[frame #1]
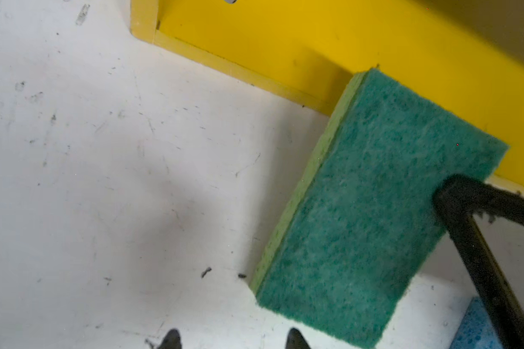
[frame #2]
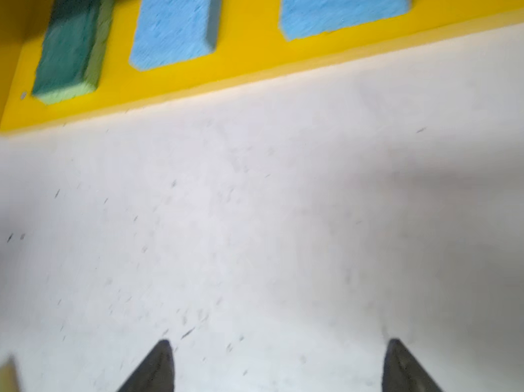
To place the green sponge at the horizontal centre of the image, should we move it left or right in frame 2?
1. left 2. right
2
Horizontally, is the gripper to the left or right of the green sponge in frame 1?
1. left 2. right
1
